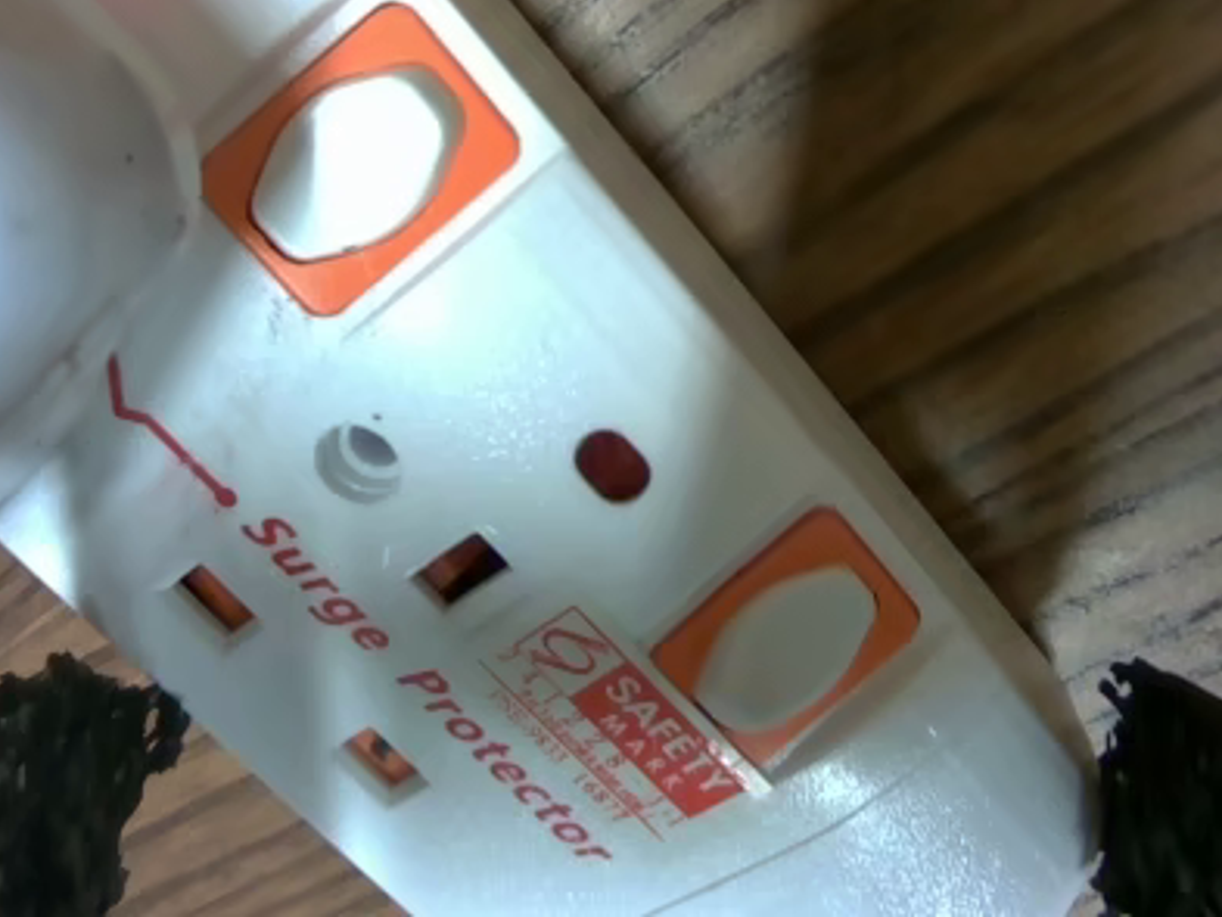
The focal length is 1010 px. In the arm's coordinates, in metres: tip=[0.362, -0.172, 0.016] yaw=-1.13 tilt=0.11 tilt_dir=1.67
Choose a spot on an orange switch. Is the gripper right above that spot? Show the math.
Orange switch: at (806, 620)
Spot straight below the gripper: (627, 722)
Offset right in the picture ≈ 0.016 m
Offset up in the picture ≈ 0.013 m
Picture right, in the arm's axes = (cos(yaw), sin(yaw)) = (cos(-1.13), sin(-1.13)) = (0.427, -0.904)
Picture up, in the arm's axes = (-sin(yaw), cos(yaw)) = (0.904, 0.427)
Move = offset right × picture right + offset up × picture up = 0.016 × (0.427, -0.904) + 0.013 × (0.904, 0.427) = (0.019, -0.009) m
Goal = tip + move = (0.362, -0.172) + (0.019, -0.009) = (0.381, -0.181) m
Length of the move = √(0.019² + (-0.009)²) = 0.021 m
Lined up (within 0.02 m)? 0.021 ≥ 0.02, so no
